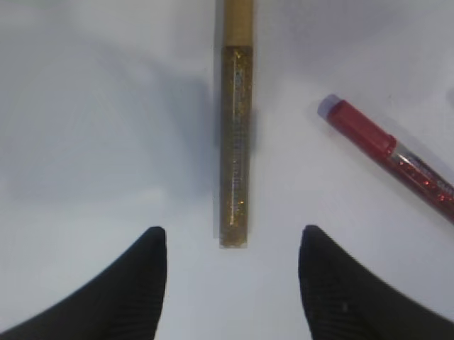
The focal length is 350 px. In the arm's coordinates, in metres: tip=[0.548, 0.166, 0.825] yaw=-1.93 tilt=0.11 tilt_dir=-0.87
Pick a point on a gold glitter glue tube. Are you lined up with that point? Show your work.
Gold glitter glue tube: pixel (238, 17)
Where the gripper would land: (227, 200)
Gap right in the image ≈ 0.004 m
Gap up in the image ≈ 0.081 m
Image right, in the arm's axes = (cos(yaw), sin(yaw)) = (cos(-1.93), sin(-1.93)) = (-0.352, -0.936)
Image up, in the arm's axes = (-sin(yaw), cos(yaw)) = (0.936, -0.352)
Move = gap right × image right + gap up × image up = 0.004 × (-0.352, -0.936) + 0.081 × (0.936, -0.352) = (0.074, -0.032) m
Goal = tip + move = (0.548, 0.166) + (0.074, -0.032) = (0.622, 0.134) m
Length of the move = √(0.074² + (-0.032)²) = 0.081 m
Lined up (within 0.02 m)? 0.081 ≥ 0.02, so no
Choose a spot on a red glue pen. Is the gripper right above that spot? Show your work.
Red glue pen: pixel (379, 144)
Where the gripper would land: (227, 200)
Gap right in the image ≈ 0.070 m
Gap up in the image ≈ 0.027 m
Image right, in the arm's axes = (cos(yaw), sin(yaw)) = (cos(-1.93), sin(-1.93)) = (-0.352, -0.936)
Image up, in the arm's axes = (-sin(yaw), cos(yaw)) = (0.936, -0.352)
Move = gap right × image right + gap up × image up = 0.070 × (-0.352, -0.936) + 0.027 × (0.936, -0.352) = (0.001, -0.075) m
Goal = tip + move = (0.548, 0.166) + (0.001, -0.075) = (0.549, 0.091) m
Length of the move = √(0.001² + (-0.075)²) = 0.075 m
Lined up (within 0.02 m)? 0.075 ≥ 0.02, so no
